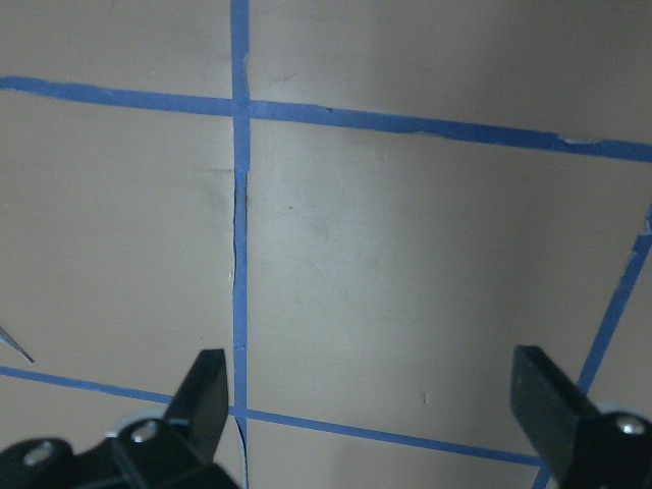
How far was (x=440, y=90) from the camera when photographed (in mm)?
253

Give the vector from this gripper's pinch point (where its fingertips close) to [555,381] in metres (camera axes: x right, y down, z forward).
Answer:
(0.044, -0.004, -0.040)

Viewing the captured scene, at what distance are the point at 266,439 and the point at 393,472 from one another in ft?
0.35

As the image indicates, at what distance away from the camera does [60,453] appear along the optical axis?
92 millimetres

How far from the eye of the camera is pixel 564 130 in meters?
0.25

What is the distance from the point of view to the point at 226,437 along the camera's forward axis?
1.280 ft

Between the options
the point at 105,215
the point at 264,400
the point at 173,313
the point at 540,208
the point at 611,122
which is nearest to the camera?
the point at 611,122

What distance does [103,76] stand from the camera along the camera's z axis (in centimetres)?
27.4

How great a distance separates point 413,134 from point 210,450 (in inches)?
7.72

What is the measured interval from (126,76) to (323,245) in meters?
0.15

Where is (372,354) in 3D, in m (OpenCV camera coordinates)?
(0.027, 0.078, 0.333)

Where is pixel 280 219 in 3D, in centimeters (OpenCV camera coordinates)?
(-3.4, -1.5, 29.8)

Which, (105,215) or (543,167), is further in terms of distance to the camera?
(105,215)

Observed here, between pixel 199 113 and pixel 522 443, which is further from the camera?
pixel 522 443

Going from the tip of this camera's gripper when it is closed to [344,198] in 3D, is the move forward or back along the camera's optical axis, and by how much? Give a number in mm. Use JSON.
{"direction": "forward", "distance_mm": 127}

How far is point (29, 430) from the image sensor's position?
421 mm

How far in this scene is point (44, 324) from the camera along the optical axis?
36.3cm

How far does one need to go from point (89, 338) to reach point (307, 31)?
27.8 centimetres

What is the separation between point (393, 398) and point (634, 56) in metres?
0.26

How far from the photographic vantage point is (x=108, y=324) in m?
0.35

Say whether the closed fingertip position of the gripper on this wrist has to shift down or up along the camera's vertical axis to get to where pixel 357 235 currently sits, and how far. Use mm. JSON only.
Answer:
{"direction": "up", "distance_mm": 43}

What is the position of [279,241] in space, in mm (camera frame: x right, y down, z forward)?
(-35, -1, 305)

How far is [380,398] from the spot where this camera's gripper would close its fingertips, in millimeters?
207

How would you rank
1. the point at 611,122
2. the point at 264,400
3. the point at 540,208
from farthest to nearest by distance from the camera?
the point at 264,400, the point at 540,208, the point at 611,122

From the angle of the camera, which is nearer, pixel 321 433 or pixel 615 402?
pixel 615 402

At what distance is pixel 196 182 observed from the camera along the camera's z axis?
0.29 m

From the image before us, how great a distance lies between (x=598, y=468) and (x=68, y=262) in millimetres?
344
